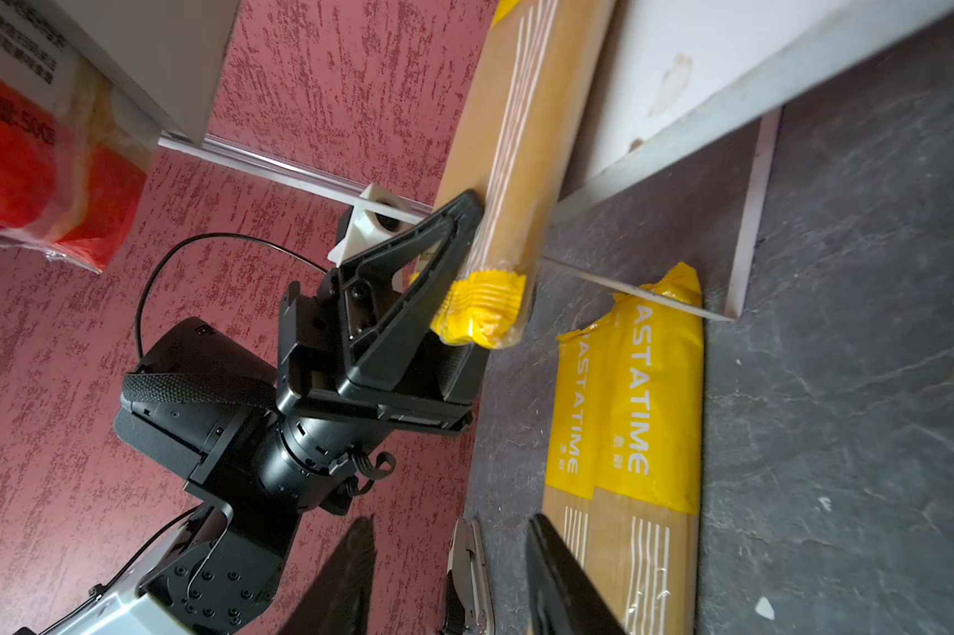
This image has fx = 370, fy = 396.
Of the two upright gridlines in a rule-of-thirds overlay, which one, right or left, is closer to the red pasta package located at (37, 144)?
left
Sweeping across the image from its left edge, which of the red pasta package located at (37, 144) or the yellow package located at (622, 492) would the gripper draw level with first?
the red pasta package
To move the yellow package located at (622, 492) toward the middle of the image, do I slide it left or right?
left
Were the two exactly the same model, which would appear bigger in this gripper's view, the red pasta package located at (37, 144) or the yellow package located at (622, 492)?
the red pasta package
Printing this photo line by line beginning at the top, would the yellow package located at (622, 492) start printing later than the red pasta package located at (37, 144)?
yes
